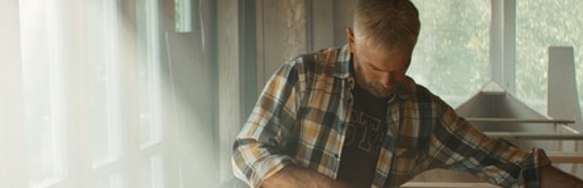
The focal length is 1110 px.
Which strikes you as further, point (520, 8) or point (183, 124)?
point (520, 8)

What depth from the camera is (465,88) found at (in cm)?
759

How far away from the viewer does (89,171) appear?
16.0ft

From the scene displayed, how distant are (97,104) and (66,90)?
1.74ft

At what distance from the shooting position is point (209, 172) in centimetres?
672

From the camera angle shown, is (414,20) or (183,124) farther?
(183,124)

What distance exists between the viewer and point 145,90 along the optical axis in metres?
5.80

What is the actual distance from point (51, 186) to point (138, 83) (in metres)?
1.05

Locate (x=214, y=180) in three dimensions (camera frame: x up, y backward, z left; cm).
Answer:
(-54, -693, 47)

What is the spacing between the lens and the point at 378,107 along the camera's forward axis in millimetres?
2760

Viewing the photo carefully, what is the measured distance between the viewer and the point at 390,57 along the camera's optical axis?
255 centimetres

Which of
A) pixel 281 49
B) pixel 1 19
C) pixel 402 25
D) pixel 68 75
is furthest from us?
pixel 281 49

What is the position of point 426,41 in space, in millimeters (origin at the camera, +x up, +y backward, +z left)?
(362, -7574, -921)

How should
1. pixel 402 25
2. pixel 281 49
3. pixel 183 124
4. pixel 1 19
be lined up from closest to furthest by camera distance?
pixel 402 25
pixel 1 19
pixel 183 124
pixel 281 49

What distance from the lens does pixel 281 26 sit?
24.0 ft

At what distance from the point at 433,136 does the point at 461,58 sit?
476 centimetres

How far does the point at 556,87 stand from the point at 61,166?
3618 mm

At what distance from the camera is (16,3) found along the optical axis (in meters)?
4.02

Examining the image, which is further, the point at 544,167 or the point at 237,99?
the point at 237,99

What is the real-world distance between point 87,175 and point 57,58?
53cm

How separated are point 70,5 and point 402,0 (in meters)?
2.39

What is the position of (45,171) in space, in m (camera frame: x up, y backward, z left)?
(-0.31, -4.60, 0.98)

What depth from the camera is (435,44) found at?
7.56 meters
